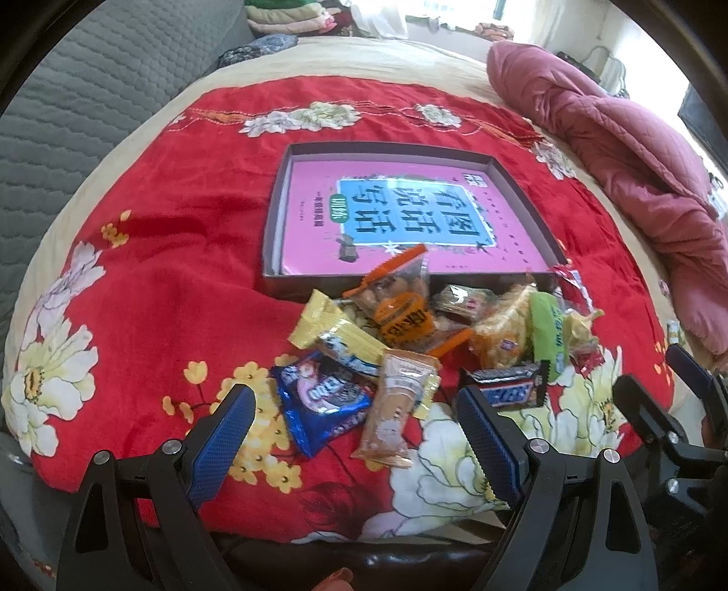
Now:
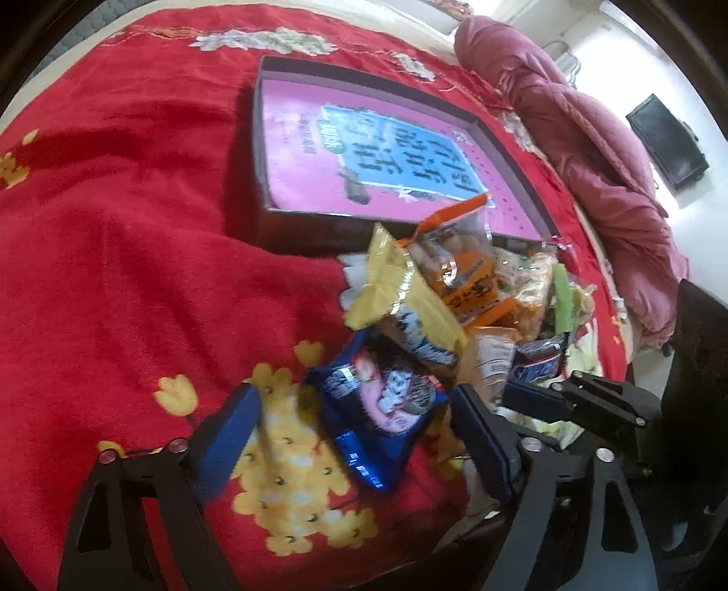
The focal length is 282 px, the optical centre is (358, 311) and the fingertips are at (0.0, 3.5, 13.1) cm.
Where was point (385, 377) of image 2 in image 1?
[322, 378]
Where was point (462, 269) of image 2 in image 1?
[398, 306]
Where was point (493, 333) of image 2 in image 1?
[406, 356]
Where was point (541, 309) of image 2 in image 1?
[502, 338]
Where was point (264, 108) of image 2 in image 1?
[290, 191]
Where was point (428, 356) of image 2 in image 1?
[362, 369]
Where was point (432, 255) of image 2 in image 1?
[378, 297]
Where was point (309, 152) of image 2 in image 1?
[318, 225]
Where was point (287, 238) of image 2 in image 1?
[284, 291]
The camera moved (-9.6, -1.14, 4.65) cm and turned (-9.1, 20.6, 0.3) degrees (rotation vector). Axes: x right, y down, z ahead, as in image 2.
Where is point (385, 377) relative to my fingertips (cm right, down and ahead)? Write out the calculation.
Match in image 1: (322, 378)
Lens distortion: small
With the camera's turn undone = (322, 378) rotated by (9.1, -20.6, -0.3) degrees = (212, 337)
Parallax in x = 212 - 385 = -173 px
Pixels from centre = 212 - 358 = -146 px
Depth = (focal length * move right - pixels from centre * move ahead) / parallax = (282 * (-9.6) - (-146) * 4.65) / (-173) = (-2707.2 - (-678.9)) / (-173) = -2028.3 / (-173) = 11.7 cm
Right of the camera = (x - centre x) * depth / focal length = (385 - 358) * 11.7 / 282 = 1.1 cm
Down from the camera = (y - centre y) * depth / focal length = (377 - 311) * 11.7 / 282 = 2.7 cm
Offset = (right, down, depth) - fingertips = (1.1, 2.7, 11.7) - (0.0, 3.5, 13.1) = (1.1, -0.8, -1.4) cm
Between the fingers? maybe
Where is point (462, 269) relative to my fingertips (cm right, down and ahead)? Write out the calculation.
Match in image 1: (398, 306)
Lens distortion: small
With the camera's turn undone = (398, 306) rotated by (9.1, -20.6, -0.3) degrees = (295, 260)
Parallax in x = 295 - 462 = -167 px
Pixels from centre = 295 - 358 = -63 px
Depth = (focal length * move right - pixels from centre * move ahead) / parallax = (282 * (-9.6) - (-63) * 4.65) / (-167) = (-2707.2 - (-292.95)) / (-167) = -2414.25 / (-167) = 14.5 cm
Right of the camera: about 5.7 cm
Down from the camera: about -2.3 cm
Offset = (right, down, depth) - fingertips = (5.7, -2.3, 14.5) - (0.0, 3.5, 13.1) = (5.7, -5.8, 1.4) cm
Between the fingers? no
